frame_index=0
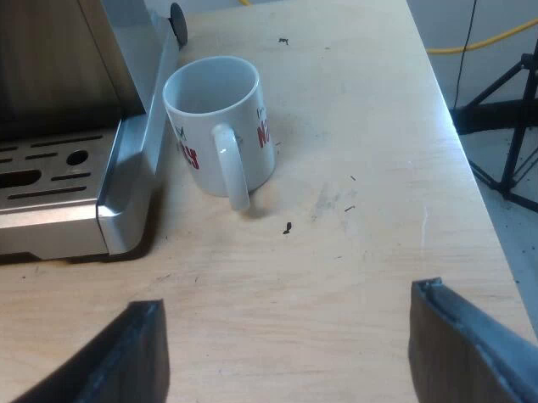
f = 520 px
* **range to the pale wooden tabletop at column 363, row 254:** 0.41m
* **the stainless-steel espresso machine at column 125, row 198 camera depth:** 0.41m
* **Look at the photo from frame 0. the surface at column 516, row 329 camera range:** 0.34m
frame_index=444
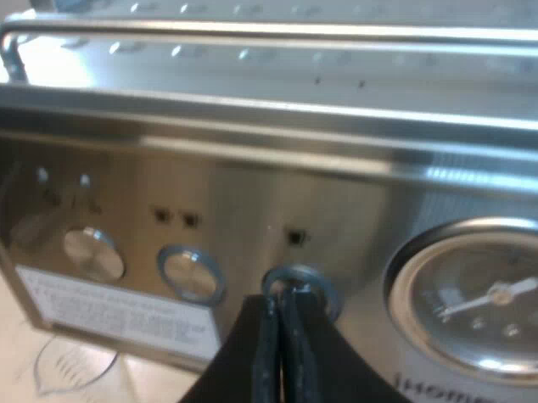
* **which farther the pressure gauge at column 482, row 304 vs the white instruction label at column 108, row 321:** the white instruction label
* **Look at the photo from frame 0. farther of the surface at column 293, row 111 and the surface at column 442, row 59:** the surface at column 442, row 59
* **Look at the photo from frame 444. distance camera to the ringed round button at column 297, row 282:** 0.12m
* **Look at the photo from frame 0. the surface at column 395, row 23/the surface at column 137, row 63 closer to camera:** the surface at column 137, row 63
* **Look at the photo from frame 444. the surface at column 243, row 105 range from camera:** 0.10m
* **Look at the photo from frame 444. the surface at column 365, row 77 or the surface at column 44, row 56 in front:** the surface at column 365, row 77
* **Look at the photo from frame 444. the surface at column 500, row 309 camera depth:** 0.11m
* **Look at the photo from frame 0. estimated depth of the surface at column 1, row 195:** 0.43m
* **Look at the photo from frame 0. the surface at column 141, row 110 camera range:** 0.48m
